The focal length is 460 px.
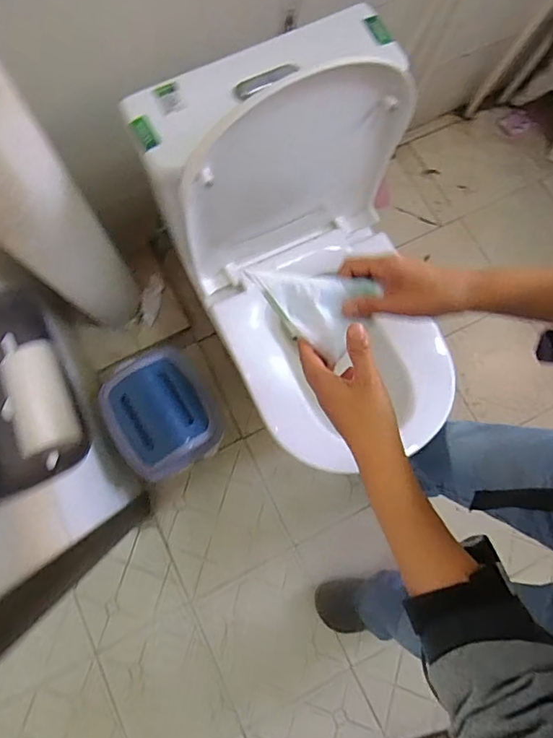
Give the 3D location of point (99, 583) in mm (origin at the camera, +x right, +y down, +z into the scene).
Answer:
(-487, 572, 1297)

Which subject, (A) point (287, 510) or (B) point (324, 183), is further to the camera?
(A) point (287, 510)

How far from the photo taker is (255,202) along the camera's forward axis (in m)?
0.878

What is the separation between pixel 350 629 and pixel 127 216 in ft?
4.050

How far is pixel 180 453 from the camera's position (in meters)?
0.992

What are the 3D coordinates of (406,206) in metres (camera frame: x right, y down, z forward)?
(0.408, -0.530, 1.485)

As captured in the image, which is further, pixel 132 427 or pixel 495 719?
pixel 132 427

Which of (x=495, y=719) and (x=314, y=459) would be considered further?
(x=314, y=459)

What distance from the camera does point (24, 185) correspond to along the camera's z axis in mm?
607

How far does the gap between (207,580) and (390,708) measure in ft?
1.854

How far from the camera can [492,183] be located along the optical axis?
1613mm

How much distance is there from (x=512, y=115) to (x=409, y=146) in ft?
1.524

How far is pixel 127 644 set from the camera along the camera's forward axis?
131.2cm

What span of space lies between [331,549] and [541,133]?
1.593m

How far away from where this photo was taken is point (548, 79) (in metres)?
1.496

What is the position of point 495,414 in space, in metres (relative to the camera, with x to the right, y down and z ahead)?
(0.627, 0.117, 1.465)

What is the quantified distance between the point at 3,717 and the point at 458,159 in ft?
7.041

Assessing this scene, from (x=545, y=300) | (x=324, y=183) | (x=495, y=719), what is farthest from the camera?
(x=324, y=183)

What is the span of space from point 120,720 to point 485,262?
170.1 centimetres

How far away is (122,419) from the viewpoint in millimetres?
983

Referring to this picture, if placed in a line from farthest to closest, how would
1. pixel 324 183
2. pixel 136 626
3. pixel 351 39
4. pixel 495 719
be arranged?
1. pixel 136 626
2. pixel 324 183
3. pixel 351 39
4. pixel 495 719

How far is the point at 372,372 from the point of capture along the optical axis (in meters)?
0.437

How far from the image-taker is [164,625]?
4.330ft
